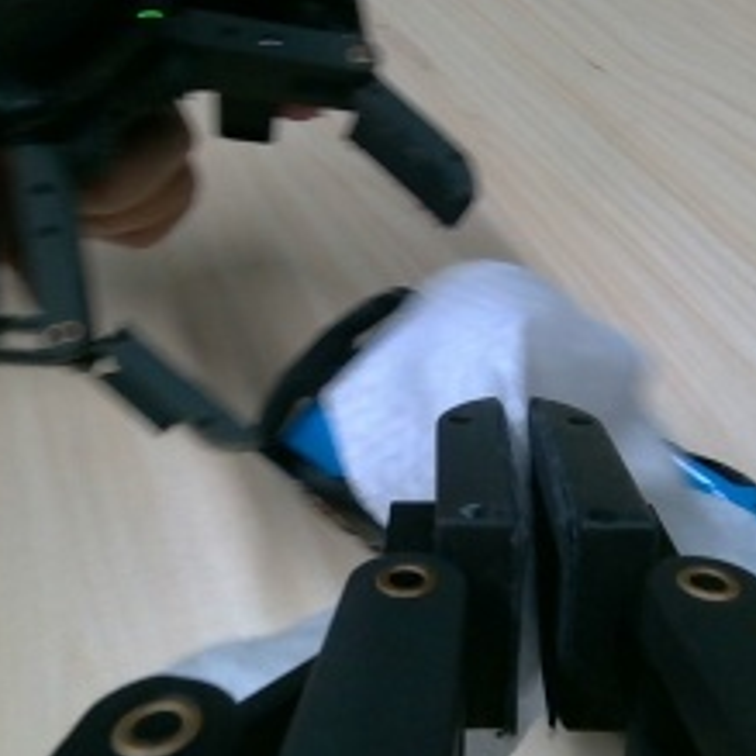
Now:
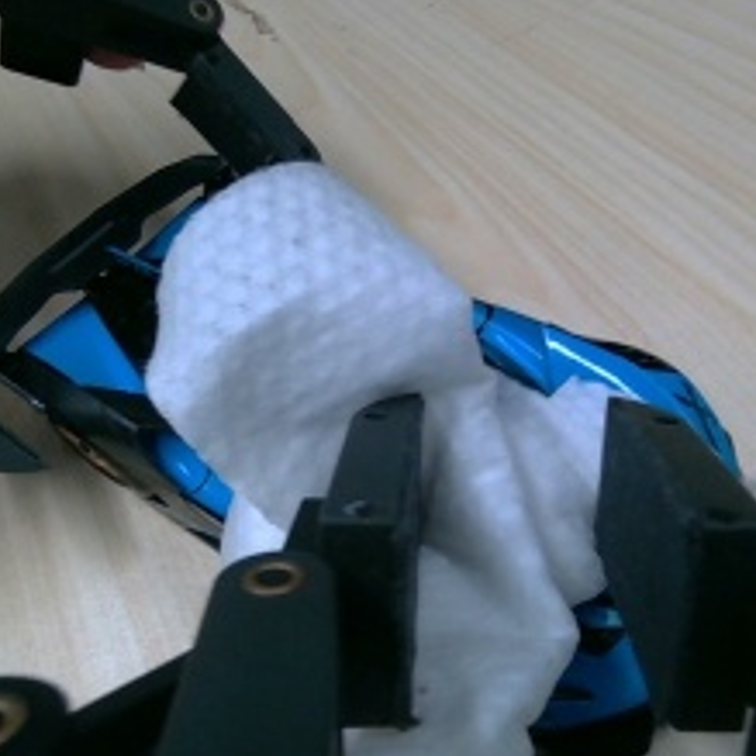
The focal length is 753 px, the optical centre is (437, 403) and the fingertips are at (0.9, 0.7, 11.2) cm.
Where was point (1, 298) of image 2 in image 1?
[271, 394]
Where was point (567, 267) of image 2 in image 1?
[661, 360]
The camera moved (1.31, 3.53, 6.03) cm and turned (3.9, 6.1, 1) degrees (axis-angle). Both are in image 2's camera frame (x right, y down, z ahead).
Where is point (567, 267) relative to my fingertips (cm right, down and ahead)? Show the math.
Match in image 1: (661, 360)
Lens distortion: small
With the camera's turn undone = (661, 360) rotated by (-3.9, -6.1, -1) degrees = (575, 409)
Shift in y = 409 - 267 = 142 px
Pixels from centre = 409 - 403 = 6 px
Depth = (focal length × move down - pixels from centre × move ahead) / shift = (753 × 3.53 - 6 × 6.03) / 142 = (2658.09 - 36.18) / 142 = 2621.91 / 142 = 18.5 cm
Right of the camera = (x - centre x) × depth / focal length = (567 - 437) × 18.5 / 753 = 3.2 cm
Down from the camera = (y - centre y) × depth / focal length = (267 - 403) × 18.5 / 753 = -3.3 cm
Offset = (right, down, depth) - fingertips = (3.2, -3.3, 18.5) - (0.9, 0.7, 11.2) = (2.3, -4.0, 7.3) cm
Would closing now pinch that exact spot? no
